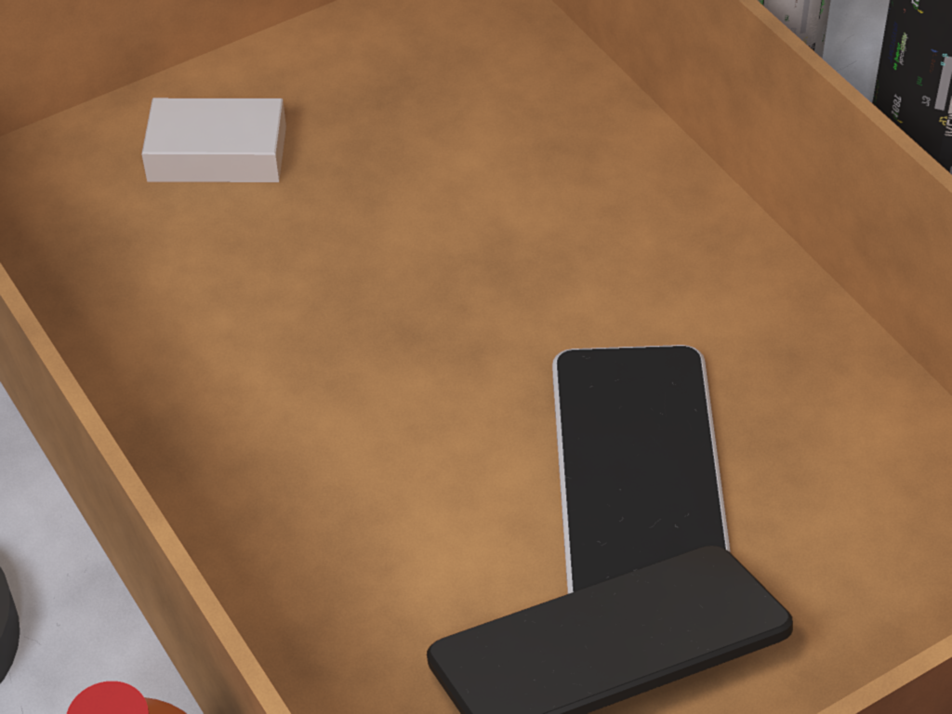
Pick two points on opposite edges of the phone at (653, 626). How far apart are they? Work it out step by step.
True size ≈ 14.9 cm
Edges: (450, 698), (764, 588)
Size in the image = √((764 - 450)² + (698 - 588)²) = 333 px
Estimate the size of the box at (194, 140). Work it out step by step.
True size ≈ 7.5 cm
Edges: (144, 140), (284, 140)
Size in the image = 284 - 144 = 140 px
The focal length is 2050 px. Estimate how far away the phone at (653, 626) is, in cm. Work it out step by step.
Depth = focal length × true size / size in the image = 2050 × 14.9 / 333 = 91.7 cm
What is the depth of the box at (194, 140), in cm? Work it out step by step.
Depth = focal length × true size / size in the image = 2050 × 7.5 / 140 = 109.8 cm
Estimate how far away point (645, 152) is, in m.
1.12
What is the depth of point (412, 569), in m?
0.95
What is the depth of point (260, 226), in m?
1.09
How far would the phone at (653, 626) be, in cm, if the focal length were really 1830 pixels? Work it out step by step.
Depth = focal length × true size / size in the image = 1830 × 14.9 / 333 = 81.9 cm
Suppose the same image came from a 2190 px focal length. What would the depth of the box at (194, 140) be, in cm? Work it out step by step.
Depth = focal length × true size / size in the image = 2190 × 7.5 / 140 = 117.3 cm
